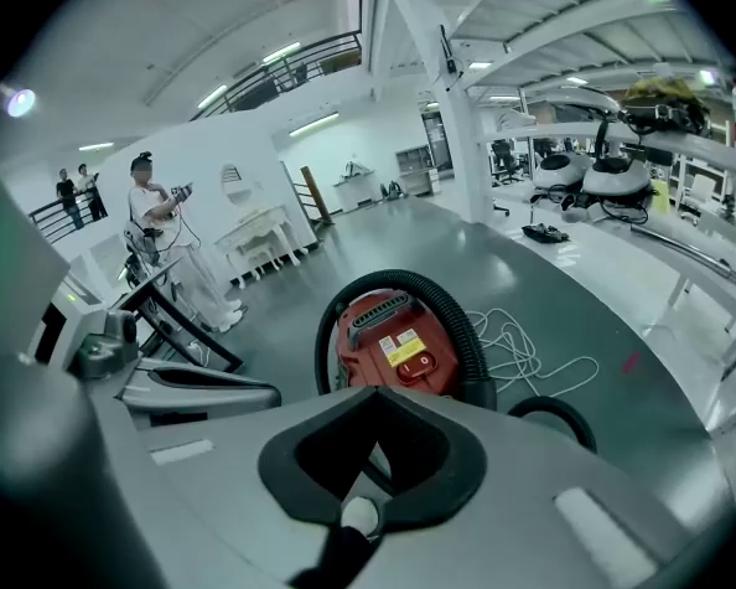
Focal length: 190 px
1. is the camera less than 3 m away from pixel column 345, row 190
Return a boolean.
false
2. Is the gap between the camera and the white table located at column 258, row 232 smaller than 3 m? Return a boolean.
true
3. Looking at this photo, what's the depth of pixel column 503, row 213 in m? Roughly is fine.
2.1 m
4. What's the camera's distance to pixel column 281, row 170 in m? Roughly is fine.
2.0 m
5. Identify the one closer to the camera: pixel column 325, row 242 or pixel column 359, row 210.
pixel column 325, row 242
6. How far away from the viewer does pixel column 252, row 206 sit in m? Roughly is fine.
2.1 m
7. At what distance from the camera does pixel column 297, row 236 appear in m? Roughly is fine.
2.4 m
